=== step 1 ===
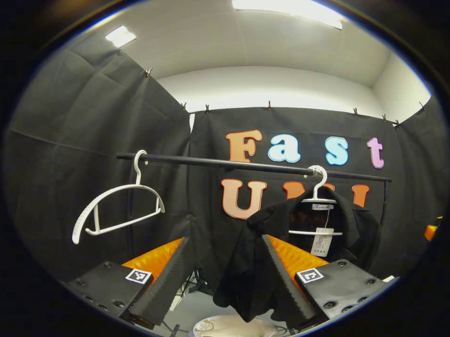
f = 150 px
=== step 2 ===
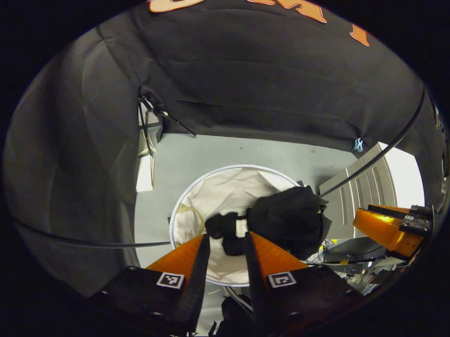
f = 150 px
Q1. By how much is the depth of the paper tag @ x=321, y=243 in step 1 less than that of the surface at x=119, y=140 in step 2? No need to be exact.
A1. 43cm.

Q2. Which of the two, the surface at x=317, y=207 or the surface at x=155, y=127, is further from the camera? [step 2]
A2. The surface at x=155, y=127.

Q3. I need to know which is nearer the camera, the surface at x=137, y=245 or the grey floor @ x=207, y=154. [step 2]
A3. The surface at x=137, y=245.

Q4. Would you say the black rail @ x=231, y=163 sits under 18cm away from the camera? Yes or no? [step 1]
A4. No.

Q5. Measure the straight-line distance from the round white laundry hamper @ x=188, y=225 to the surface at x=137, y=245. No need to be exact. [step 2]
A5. 19cm.

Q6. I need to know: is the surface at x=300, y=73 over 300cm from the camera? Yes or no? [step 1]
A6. No.

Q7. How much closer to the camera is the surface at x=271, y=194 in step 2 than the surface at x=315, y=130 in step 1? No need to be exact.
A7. 55cm.

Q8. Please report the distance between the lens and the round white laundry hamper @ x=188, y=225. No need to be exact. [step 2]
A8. 36cm.

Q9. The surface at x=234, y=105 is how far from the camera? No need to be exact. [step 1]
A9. 141cm.

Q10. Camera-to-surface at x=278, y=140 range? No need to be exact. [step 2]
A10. 107cm.

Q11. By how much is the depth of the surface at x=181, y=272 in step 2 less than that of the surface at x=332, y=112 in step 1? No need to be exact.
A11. 95cm.

